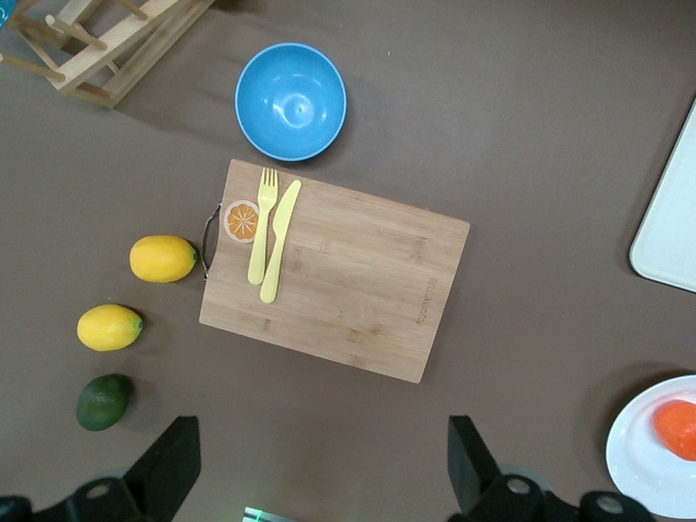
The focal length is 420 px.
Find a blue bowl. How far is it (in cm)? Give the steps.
Pixel: (290, 89)
Endpoints: (290, 42), (290, 160)
Size in the image = 160 - 42 = 118 px
Actual size: about 13.6 cm
Depth = focal length * actual size / size in the image = 420 * 13.6 / 118 = 48.4 cm
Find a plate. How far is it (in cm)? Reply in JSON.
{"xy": [646, 472], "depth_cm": 61.0}
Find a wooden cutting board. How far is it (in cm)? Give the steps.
Pixel: (371, 261)
Endpoints: (218, 241), (445, 304)
Size in the image = sqrt((445 - 218)^2 + (304 - 241)^2) = 236 px
Actual size: about 32.4 cm
Depth = focal length * actual size / size in the image = 420 * 32.4 / 236 = 57.7 cm
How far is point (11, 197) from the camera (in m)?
0.60
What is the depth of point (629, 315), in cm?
57.7
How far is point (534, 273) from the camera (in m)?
0.57
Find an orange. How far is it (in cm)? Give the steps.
Pixel: (240, 220)
Endpoints: (240, 200), (240, 241)
Size in the image = 241 - 200 = 41 px
Actual size: about 5.6 cm
Depth = focal length * actual size / size in the image = 420 * 5.6 / 41 = 57.4 cm
